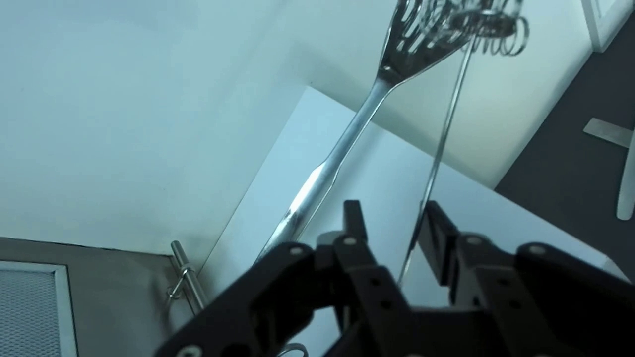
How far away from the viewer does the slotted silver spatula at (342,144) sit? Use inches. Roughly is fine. 11 inches.
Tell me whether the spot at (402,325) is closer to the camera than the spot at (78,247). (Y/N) Y.
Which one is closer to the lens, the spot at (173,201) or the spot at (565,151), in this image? The spot at (173,201).
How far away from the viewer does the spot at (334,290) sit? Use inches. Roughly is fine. 5 inches.
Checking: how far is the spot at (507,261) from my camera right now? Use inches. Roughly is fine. 4 inches.
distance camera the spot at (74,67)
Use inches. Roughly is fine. 11 inches.
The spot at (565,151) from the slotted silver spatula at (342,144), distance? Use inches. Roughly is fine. 27 inches.
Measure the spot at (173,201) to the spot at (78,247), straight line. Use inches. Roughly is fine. 4 inches.
